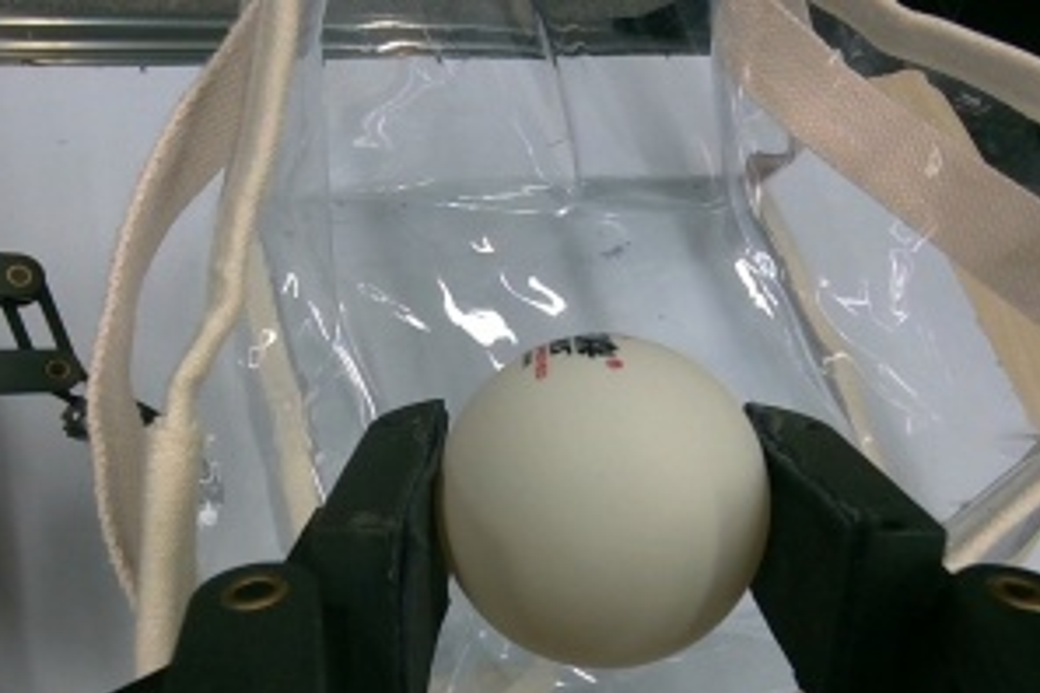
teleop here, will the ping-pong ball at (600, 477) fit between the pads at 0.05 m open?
Yes

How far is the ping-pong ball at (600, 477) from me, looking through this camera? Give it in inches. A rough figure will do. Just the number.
3

